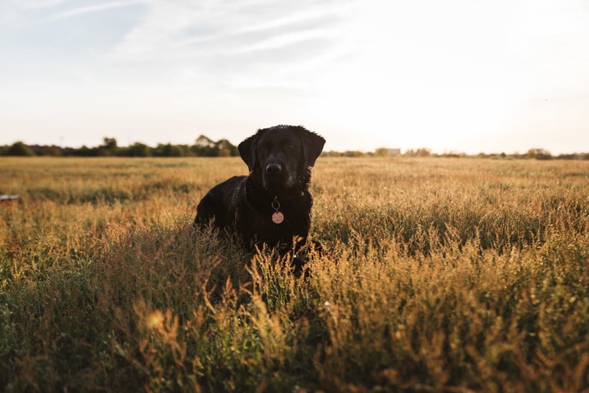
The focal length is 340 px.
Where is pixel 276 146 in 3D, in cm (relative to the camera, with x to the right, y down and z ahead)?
(-23, -64, 432)

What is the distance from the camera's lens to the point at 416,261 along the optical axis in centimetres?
319

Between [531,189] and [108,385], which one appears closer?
[108,385]

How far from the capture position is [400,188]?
343 inches

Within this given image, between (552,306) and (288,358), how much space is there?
5.49 ft

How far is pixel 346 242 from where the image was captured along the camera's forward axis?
5.01 metres

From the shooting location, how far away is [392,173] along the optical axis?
14.8 m

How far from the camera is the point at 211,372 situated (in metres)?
2.22

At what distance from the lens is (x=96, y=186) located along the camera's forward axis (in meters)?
13.5

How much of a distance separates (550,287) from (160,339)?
110 inches

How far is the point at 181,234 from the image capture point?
15.6 ft

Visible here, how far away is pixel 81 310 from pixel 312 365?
221cm

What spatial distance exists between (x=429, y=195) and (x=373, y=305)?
5.11 m

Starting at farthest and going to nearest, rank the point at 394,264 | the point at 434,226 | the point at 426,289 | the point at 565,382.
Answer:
the point at 434,226 → the point at 394,264 → the point at 426,289 → the point at 565,382

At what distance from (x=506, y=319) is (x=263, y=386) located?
1.64m

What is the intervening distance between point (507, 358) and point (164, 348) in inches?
80.7

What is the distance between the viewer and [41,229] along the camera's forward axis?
624 cm

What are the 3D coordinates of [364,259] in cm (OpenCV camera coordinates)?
(67, 60, 327)

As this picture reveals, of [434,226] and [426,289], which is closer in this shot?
[426,289]

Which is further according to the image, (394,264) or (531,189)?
(531,189)

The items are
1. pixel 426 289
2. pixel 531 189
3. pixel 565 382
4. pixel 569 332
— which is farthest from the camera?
pixel 531 189

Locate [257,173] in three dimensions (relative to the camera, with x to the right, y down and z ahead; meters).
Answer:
(-0.48, -0.29, 4.41)

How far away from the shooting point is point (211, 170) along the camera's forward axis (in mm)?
19734
